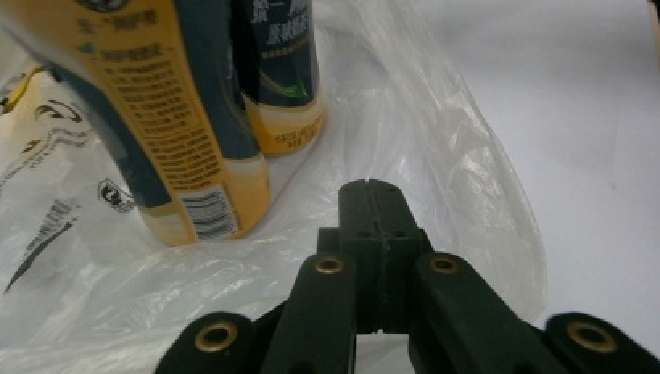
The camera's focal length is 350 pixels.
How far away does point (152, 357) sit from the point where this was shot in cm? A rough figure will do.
13
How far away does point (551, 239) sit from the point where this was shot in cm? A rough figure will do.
17
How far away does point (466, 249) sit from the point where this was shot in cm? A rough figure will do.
17
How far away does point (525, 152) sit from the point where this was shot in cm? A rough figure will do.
21
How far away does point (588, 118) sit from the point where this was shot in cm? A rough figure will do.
22
